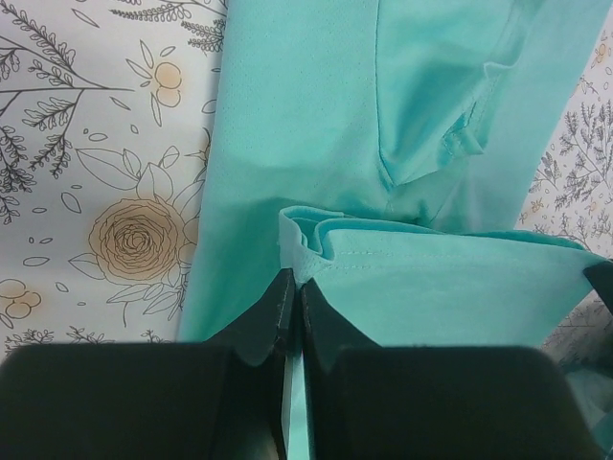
Input: Determine whether the teal cloth at column 315, row 235 is positioned farther from the camera than point column 162, row 399. Yes or no?
Output: Yes.
Input: which is nearer, point column 179, row 30 or point column 408, row 47
Output: Point column 179, row 30.
Input: Depth reading at point column 115, row 143?
Output: 15.2cm.
Input: Hey, which is nearer the camera, point column 571, row 333 or point column 514, row 209?
Output: Point column 514, row 209.
Input: how far away is the teal cloth at column 315, row 235 from point column 413, row 80
Output: 10.8cm.
Input: How far away from the viewer does point column 413, row 80 sit?
Output: 20.1cm.
